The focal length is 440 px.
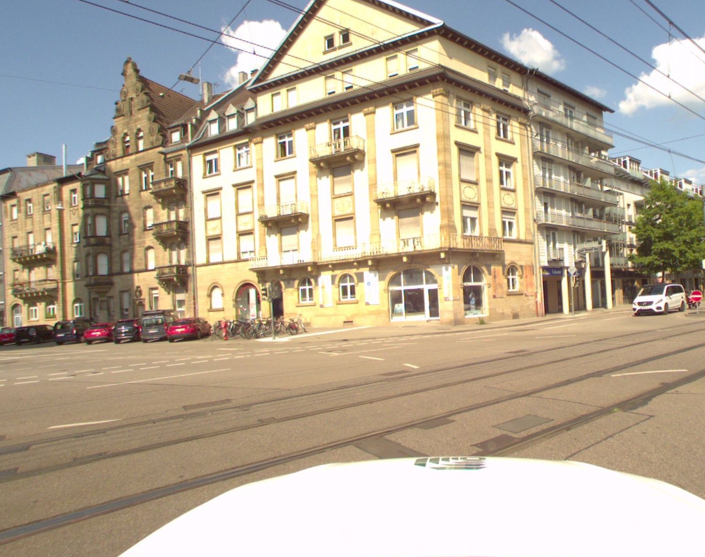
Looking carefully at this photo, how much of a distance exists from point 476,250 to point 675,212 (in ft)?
93.9

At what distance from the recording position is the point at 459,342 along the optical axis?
1575cm

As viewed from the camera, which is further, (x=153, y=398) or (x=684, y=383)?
(x=153, y=398)

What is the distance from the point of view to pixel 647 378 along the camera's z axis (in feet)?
20.7

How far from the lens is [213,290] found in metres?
38.9

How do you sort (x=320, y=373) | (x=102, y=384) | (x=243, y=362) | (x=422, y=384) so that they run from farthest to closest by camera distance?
(x=243, y=362), (x=102, y=384), (x=320, y=373), (x=422, y=384)

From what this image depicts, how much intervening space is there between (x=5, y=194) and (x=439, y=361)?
207 ft

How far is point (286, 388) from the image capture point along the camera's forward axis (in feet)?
28.3

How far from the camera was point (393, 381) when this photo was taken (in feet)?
27.4

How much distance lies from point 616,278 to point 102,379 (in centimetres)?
4793

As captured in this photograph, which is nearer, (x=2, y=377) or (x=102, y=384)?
(x=102, y=384)

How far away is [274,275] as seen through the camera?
34.7 meters

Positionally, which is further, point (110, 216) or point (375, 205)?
point (110, 216)

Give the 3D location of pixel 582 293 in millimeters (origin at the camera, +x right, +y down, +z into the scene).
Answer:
(23295, 1459, 40587)

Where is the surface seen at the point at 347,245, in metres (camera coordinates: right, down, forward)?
(-0.07, -2.26, 31.29)

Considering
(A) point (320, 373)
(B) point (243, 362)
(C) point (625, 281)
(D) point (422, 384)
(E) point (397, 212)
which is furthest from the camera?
(C) point (625, 281)

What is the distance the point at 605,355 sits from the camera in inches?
360

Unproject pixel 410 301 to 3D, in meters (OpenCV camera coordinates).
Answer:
(4.63, 1.76, 33.26)

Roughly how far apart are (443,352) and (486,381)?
5.25 m

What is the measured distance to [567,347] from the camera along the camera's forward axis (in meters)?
11.3

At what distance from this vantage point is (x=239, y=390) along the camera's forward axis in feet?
29.4

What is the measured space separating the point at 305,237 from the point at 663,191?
37.7 meters

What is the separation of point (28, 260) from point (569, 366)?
56977mm
